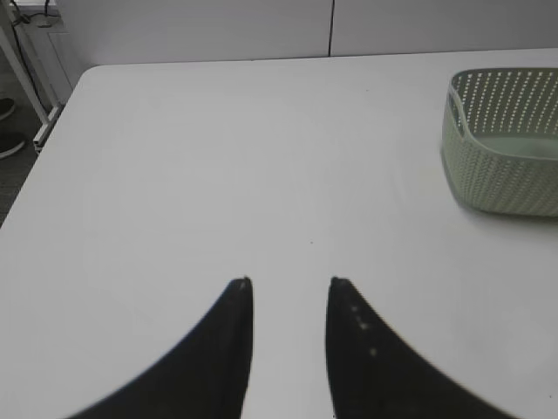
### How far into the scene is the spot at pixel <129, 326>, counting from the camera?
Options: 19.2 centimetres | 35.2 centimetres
35.2 centimetres

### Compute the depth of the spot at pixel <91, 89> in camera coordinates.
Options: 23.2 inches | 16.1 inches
23.2 inches

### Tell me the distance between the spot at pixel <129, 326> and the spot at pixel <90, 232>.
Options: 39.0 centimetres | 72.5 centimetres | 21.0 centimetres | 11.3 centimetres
11.3 centimetres

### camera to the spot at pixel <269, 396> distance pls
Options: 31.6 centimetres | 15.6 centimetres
31.6 centimetres

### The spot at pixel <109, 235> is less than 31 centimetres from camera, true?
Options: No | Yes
No

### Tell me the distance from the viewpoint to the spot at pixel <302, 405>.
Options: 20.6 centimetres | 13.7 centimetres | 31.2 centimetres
31.2 centimetres

